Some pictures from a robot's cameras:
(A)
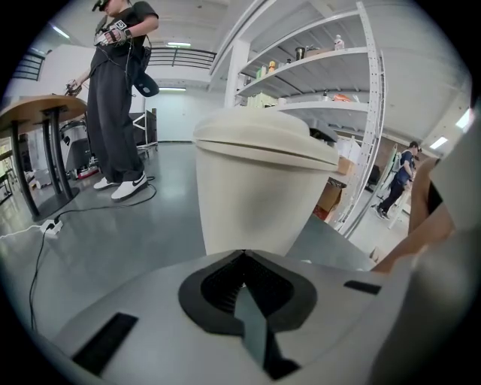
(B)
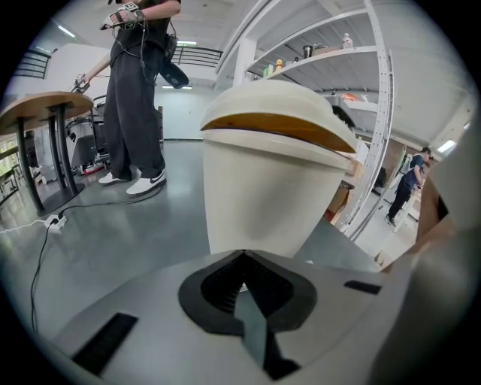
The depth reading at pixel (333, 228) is 0.552 metres.
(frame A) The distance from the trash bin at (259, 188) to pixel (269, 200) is 0.017 metres.
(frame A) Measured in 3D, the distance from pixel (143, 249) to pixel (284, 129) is 0.512 metres.
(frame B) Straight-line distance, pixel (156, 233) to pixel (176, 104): 5.017 metres.
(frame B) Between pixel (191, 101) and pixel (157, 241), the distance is 5.055 metres.
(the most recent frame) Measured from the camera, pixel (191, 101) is 3.430 metres away.
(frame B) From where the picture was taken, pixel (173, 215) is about 0.475 metres away.
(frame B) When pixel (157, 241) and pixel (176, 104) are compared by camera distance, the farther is pixel (176, 104).
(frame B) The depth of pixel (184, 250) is 0.340 metres.
